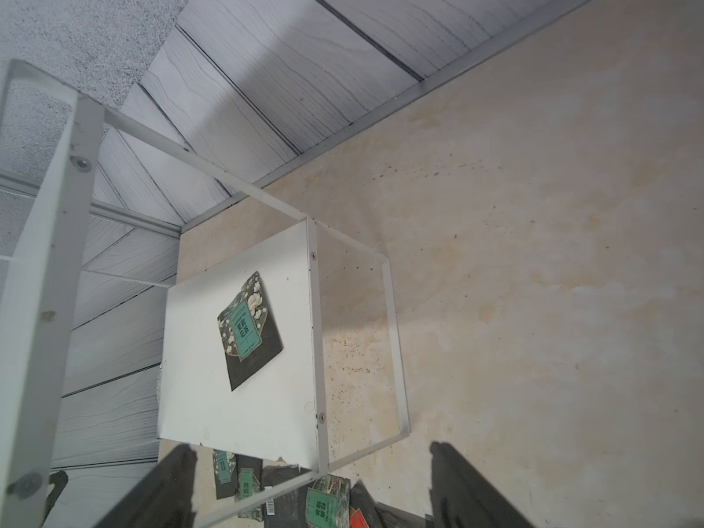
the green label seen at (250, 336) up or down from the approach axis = down
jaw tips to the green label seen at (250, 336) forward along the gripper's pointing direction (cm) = 18
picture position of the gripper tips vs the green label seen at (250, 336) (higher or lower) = lower
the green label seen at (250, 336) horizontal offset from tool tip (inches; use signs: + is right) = -3
